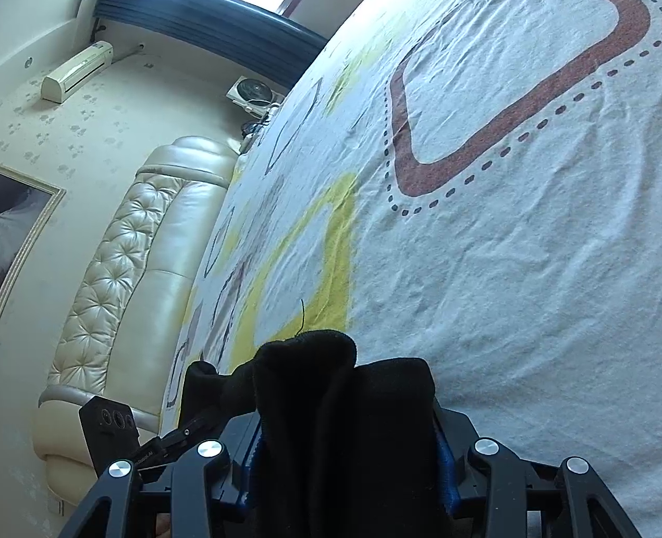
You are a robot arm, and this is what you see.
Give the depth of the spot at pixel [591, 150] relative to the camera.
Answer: 8.0 cm
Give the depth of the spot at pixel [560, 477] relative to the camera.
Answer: 4.7 cm
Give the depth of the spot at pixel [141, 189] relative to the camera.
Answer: 140.7 cm
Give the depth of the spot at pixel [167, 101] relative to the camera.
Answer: 200.2 cm
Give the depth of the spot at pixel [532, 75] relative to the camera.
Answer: 11.4 cm
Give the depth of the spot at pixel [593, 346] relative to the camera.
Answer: 6.2 cm
